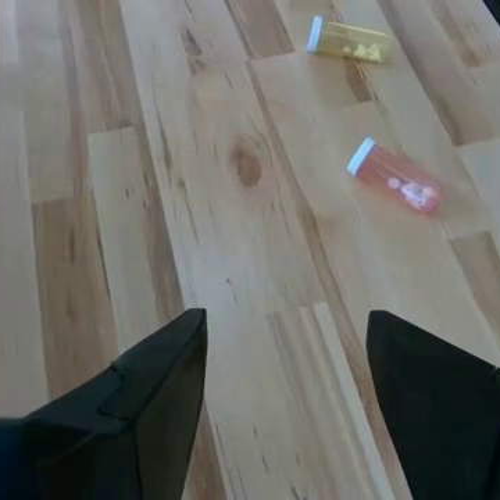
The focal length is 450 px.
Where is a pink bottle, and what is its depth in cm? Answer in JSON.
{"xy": [382, 168], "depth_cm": 31.6}
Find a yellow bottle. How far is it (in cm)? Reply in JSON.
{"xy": [342, 40], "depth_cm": 37.0}
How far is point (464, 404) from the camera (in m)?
0.068
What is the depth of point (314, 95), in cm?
35.3
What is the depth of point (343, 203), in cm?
31.6
